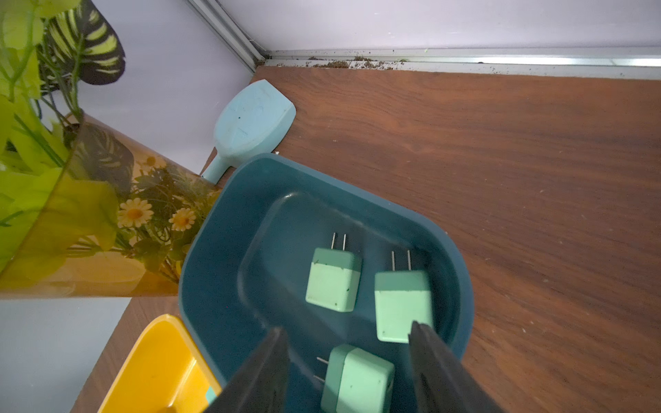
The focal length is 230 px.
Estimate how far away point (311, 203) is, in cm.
27.5
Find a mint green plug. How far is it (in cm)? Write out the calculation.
Pixel: (402, 291)
Edge pixels: (375, 298), (431, 296)
Size in pixels = √((431 − 375)² + (298 − 296)²) = 56 px
Physical size ≈ 4.2 cm
Depth = focal length × physical size ÷ size in pixels = 230 × 4.2 ÷ 56 = 17.2 cm
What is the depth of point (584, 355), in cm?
14.0
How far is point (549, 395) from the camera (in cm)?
14.1
